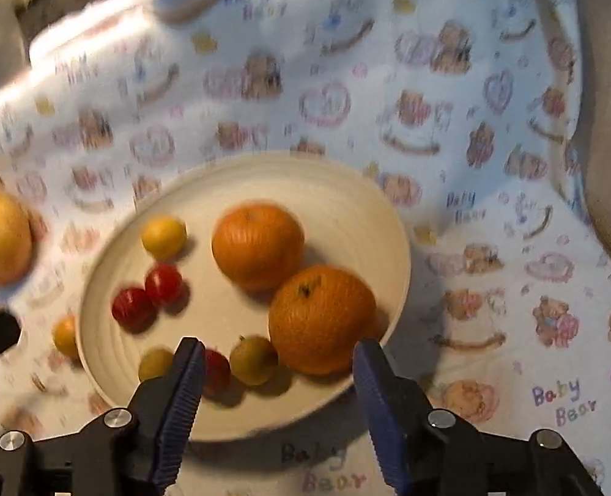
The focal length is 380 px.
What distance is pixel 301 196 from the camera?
249mm

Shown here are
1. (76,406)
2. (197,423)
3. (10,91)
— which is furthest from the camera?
(10,91)

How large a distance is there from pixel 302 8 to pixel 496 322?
218 millimetres

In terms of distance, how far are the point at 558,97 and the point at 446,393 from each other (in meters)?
0.236

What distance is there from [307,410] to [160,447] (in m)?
0.082

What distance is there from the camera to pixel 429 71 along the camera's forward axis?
22.3 cm

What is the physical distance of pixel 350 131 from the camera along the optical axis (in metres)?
0.256

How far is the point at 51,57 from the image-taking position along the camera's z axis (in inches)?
8.42

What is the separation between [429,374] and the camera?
17.5cm

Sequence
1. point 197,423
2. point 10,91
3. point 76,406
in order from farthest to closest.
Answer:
point 10,91 → point 76,406 → point 197,423

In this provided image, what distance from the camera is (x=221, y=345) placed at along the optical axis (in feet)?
0.628

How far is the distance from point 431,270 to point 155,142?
0.707 ft

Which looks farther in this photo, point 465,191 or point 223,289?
point 465,191

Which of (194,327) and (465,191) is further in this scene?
(465,191)

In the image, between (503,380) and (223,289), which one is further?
(223,289)

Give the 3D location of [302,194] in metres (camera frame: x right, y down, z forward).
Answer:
(-0.002, -0.036, 0.249)

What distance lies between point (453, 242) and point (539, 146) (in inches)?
4.63

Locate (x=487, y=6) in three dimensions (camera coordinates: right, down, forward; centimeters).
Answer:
(12.7, -16.3, 19.4)

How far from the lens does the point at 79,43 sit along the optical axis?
209mm

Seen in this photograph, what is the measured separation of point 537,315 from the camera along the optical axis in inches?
7.17

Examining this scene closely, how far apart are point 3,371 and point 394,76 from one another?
1.169ft

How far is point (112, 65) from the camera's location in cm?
20.8

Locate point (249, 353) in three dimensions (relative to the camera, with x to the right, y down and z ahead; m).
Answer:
(-0.024, 0.047, 0.162)
